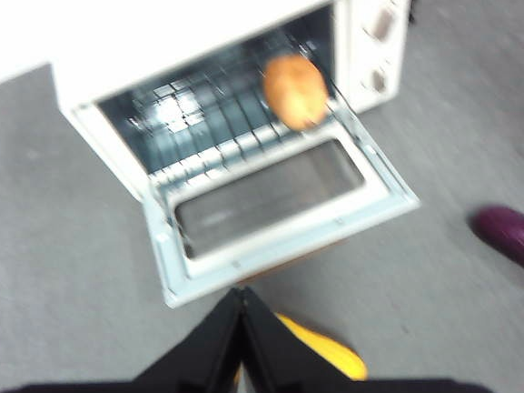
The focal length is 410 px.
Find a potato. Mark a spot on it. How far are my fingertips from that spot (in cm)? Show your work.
Where the fingertips would meet: pixel (243, 316), depth ≈ 12.3 cm
Potato: pixel (294, 86), depth ≈ 44.9 cm
Ahead = object depth - fingertip depth = 44.9 - 12.3 = 32.6 cm
Right of the fingertips ≈ 5.8 cm
Down from the fingertips ≈ -17.1 cm
Distance = √(ahead² + right² + down²) = √(32.6² + 5.8² + (-17.1)²) = 37.3 cm
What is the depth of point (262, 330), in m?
0.098
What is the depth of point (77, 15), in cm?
44.1
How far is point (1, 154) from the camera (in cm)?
69.9
